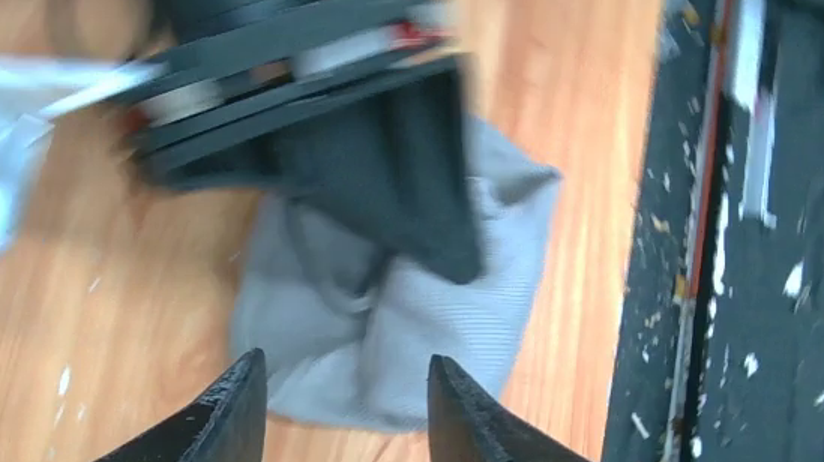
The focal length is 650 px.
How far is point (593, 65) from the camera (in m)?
0.287
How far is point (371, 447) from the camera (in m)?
0.251
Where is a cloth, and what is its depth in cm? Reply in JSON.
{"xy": [348, 360], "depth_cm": 24.9}
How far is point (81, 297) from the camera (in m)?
0.249
